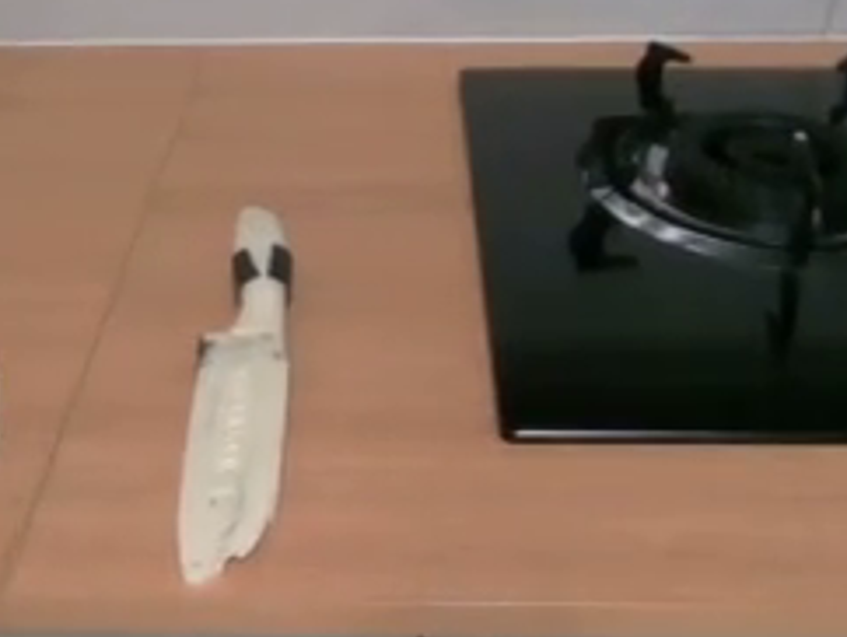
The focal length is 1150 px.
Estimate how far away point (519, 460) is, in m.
0.475
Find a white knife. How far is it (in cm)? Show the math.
Position in the image: (239, 404)
Opposite edges: (197, 391), (284, 404)
Size in the image = sqrt((284 - 197)**2 + (404 - 391)**2) = 88 px
True size ~ 3.7 cm
Distance = focal length * true size / size in the image = 1150 * 3.7 / 88 = 48.4 cm
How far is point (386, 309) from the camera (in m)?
0.555
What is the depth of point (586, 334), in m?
0.537
